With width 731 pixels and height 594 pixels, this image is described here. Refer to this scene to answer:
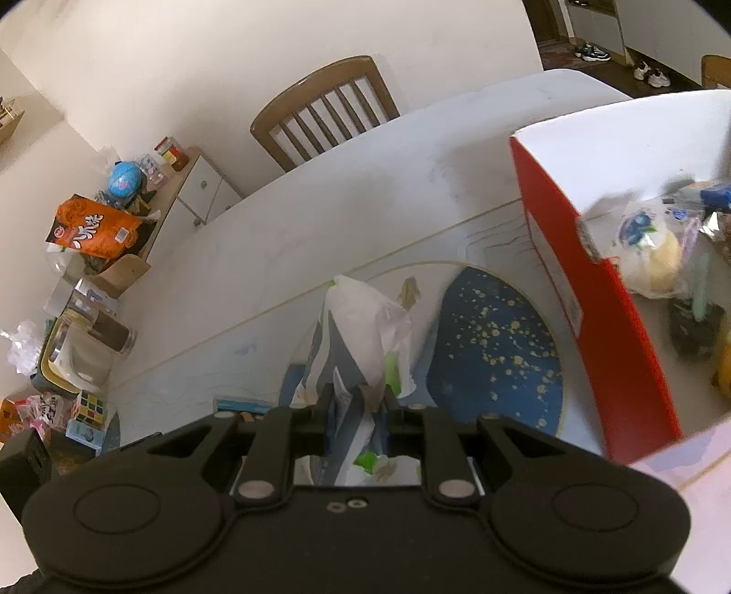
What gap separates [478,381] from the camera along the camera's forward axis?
9.23 inches

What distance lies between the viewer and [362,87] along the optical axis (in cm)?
94.2

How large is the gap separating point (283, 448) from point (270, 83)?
1189 millimetres

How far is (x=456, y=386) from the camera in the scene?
0.790 feet

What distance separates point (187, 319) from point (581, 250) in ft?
1.681

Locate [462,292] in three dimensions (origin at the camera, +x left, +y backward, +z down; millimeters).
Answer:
(-88, -280, -18)

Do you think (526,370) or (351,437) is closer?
(351,437)

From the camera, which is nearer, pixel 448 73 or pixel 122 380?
pixel 122 380

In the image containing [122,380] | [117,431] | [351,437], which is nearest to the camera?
[351,437]

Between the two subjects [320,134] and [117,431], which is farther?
[320,134]

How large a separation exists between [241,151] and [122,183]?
474 millimetres

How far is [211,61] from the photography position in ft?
2.653

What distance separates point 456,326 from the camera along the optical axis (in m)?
0.267

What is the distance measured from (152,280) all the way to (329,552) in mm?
777

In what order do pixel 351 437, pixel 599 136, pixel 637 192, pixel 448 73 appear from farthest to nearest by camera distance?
1. pixel 448 73
2. pixel 637 192
3. pixel 599 136
4. pixel 351 437

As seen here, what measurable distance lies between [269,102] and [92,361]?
88.2 cm

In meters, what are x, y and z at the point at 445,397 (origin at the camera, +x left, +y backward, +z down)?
(-0.064, -0.241, 0.062)

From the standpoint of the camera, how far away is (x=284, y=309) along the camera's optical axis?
37.8cm

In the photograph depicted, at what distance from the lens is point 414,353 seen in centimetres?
27.2

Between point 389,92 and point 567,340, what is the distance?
1093 millimetres

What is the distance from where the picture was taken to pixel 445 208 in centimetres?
34.1

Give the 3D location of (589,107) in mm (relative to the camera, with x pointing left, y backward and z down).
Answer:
(-309, -313, -275)

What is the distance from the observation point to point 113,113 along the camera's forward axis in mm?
849
